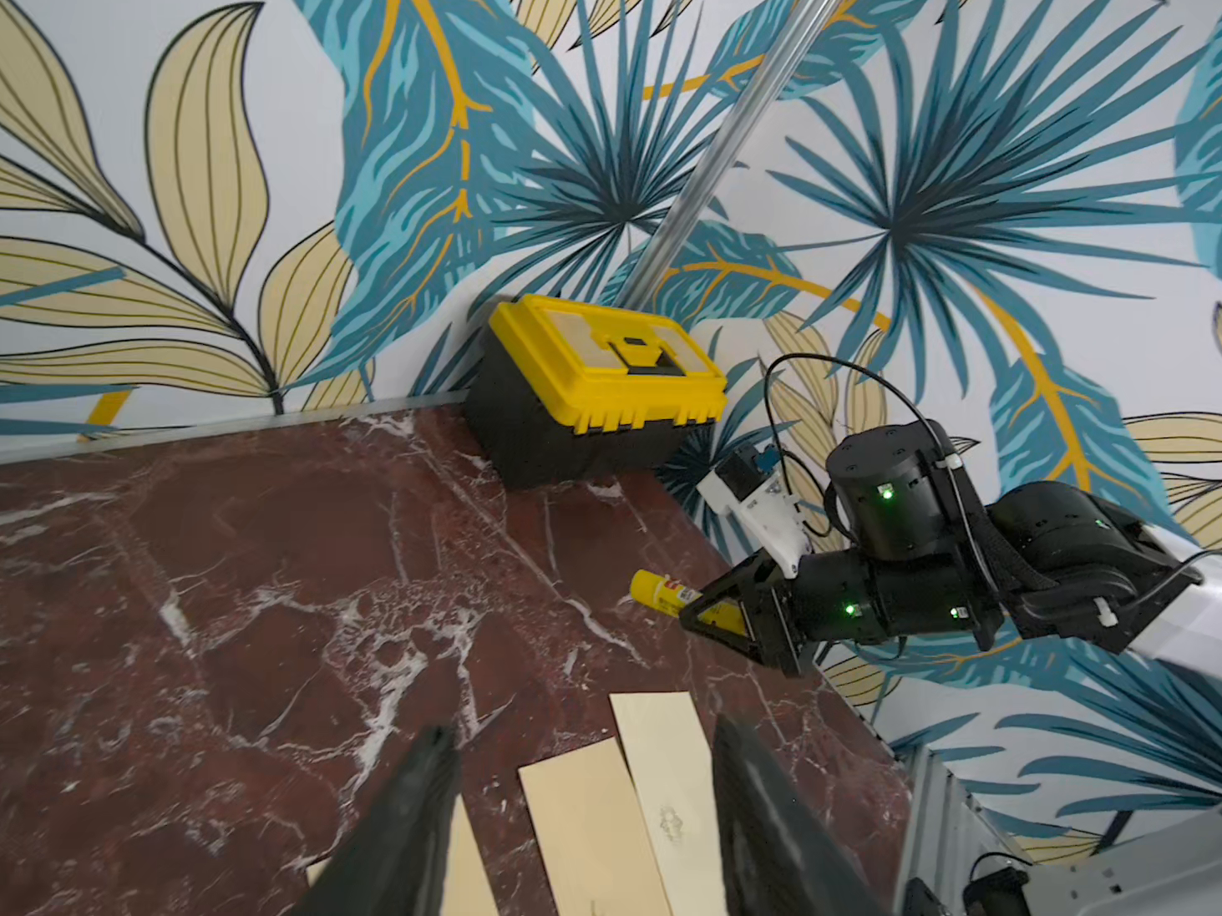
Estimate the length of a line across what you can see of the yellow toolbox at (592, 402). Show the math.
Actual span ≈ 33.2 cm
Edges: (474, 383), (708, 421)
Span in pixels = √((708 − 474)² + (421 − 383)²) = 237 px
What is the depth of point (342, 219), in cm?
50.9
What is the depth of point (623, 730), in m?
0.542
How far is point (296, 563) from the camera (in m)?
0.482
